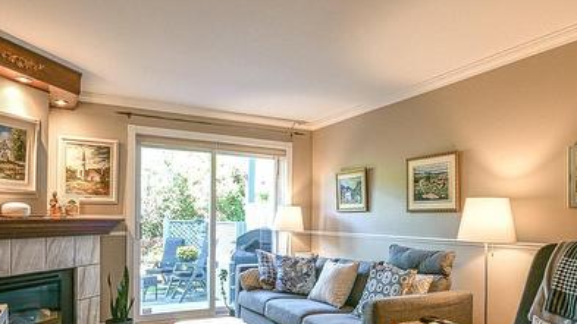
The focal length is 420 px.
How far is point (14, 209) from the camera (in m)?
3.37
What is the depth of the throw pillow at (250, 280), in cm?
436.7
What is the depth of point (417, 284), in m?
3.04
